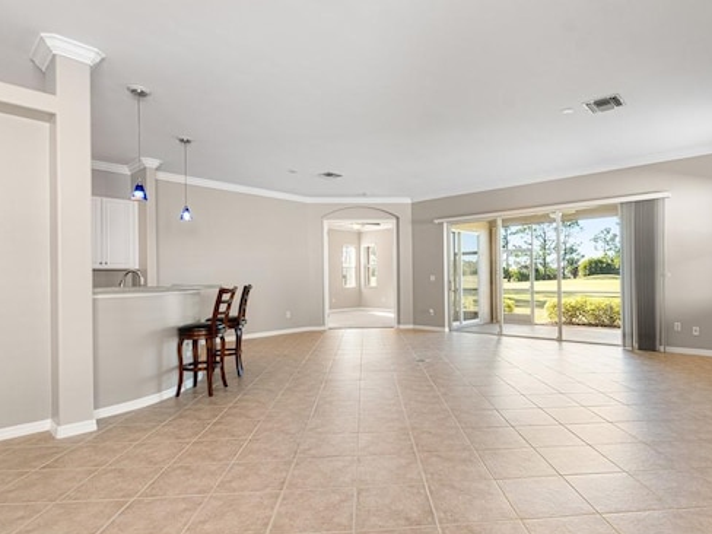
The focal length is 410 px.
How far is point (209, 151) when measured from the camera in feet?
19.0

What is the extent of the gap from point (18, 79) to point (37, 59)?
59cm

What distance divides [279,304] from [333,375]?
3.77 metres

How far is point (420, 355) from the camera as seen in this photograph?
19.3ft

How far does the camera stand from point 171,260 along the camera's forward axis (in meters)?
6.87

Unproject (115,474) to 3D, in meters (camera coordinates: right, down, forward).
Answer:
(-1.41, 1.23, 2.53)

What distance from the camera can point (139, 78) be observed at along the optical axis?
3.80 m

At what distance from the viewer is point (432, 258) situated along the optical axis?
8.56 metres

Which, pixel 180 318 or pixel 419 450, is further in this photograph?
pixel 180 318

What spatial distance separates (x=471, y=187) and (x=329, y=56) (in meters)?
5.14

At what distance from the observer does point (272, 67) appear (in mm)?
3496

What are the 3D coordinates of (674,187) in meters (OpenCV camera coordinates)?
(4.51, -1.12, 5.42)

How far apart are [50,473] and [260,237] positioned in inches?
229

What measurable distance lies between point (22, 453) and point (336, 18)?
142 inches

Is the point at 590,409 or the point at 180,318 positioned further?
the point at 180,318

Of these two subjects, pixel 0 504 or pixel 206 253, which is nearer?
pixel 0 504

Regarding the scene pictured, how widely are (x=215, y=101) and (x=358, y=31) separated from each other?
1881mm

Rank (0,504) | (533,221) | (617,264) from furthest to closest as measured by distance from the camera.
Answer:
(533,221) > (617,264) > (0,504)

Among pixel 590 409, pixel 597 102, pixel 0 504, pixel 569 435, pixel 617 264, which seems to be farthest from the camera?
pixel 617 264

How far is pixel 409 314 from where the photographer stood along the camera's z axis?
29.3 feet

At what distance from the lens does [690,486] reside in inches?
79.5

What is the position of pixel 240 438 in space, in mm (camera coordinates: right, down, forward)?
(-823, 1241, 3008)

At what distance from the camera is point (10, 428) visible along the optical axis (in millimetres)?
3203
